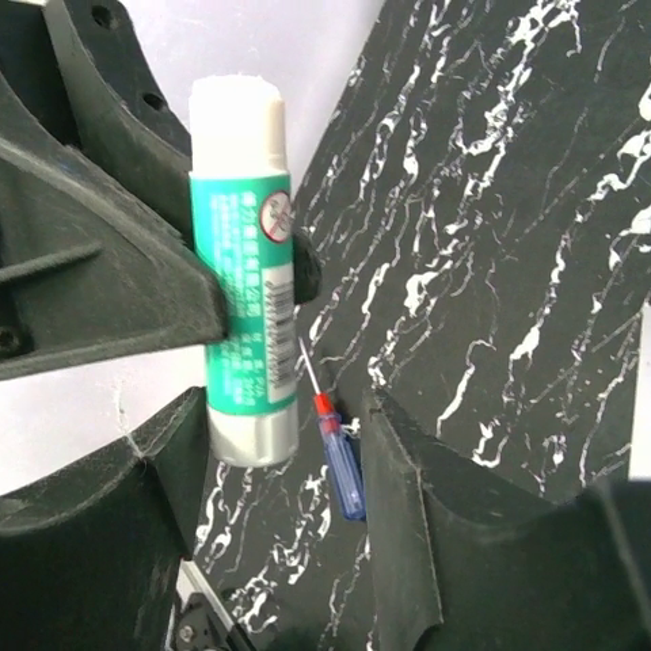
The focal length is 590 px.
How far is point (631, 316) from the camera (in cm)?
37.4
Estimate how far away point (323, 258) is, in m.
0.638
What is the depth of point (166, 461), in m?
0.100
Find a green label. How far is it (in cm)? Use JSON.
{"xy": [242, 206], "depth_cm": 10.9}
